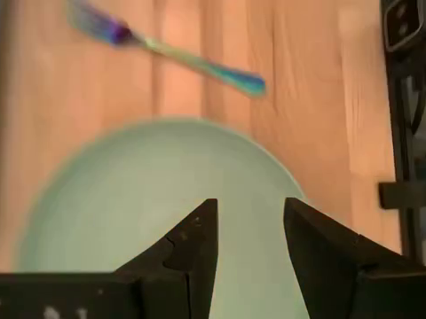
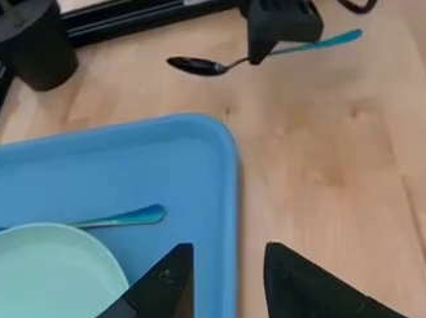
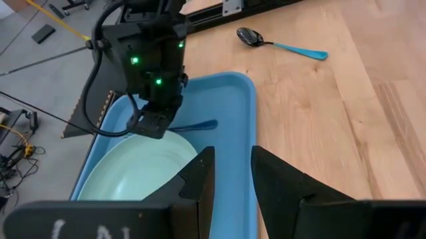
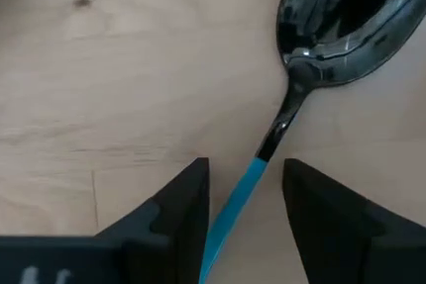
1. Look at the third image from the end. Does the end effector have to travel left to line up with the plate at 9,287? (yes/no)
yes
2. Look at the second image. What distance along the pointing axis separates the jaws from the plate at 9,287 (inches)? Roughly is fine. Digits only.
10
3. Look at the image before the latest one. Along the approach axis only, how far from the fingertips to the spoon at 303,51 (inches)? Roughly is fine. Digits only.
13
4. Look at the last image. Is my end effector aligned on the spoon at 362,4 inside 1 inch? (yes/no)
no
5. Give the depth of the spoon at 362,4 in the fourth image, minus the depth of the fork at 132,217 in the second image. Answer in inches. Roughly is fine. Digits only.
-12
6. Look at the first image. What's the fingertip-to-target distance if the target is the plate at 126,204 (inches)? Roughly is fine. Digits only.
7
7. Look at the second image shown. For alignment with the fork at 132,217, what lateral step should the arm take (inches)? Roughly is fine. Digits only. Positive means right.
-3
